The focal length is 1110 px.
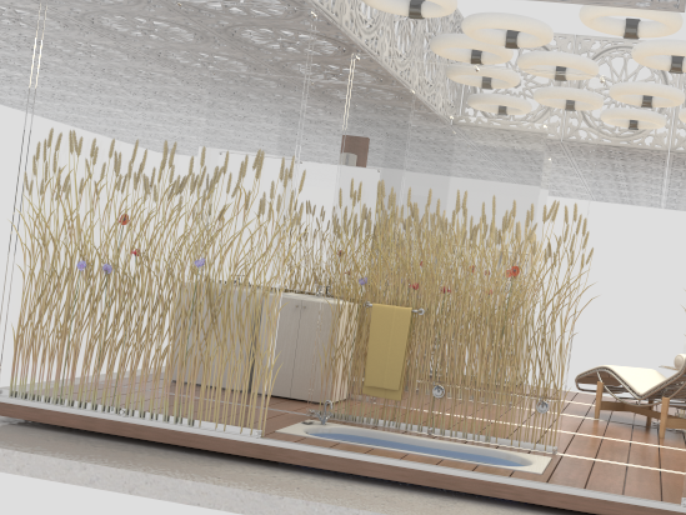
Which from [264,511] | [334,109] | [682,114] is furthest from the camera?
[682,114]

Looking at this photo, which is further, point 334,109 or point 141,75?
point 334,109

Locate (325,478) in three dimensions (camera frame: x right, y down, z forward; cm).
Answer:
(-10, 131, 659)

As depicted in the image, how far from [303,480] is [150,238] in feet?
5.83

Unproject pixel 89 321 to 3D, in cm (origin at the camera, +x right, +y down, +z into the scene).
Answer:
(-157, 40, 705)

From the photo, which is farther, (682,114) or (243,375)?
(682,114)

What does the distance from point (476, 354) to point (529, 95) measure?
1827 millimetres

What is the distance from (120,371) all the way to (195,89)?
70.8 inches

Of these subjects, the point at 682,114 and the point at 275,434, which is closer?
the point at 275,434

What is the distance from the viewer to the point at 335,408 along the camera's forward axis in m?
7.89

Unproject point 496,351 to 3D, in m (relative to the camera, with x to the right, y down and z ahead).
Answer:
(1.06, 0.65, 7.59)

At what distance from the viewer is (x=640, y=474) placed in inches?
276

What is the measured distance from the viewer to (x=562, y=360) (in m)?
7.46

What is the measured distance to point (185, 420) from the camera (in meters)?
6.85

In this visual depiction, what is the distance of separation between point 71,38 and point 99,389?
7.23 feet

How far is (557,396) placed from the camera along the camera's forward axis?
7.46 m

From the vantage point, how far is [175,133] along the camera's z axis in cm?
694

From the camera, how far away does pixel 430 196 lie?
776 centimetres

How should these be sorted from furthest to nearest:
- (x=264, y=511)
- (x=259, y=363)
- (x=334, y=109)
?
(x=334, y=109) > (x=259, y=363) > (x=264, y=511)

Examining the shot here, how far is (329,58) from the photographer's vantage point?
9.31 m

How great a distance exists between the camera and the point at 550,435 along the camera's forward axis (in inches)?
294

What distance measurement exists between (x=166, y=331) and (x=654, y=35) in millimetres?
3962

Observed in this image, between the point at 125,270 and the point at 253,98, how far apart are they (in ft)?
4.36
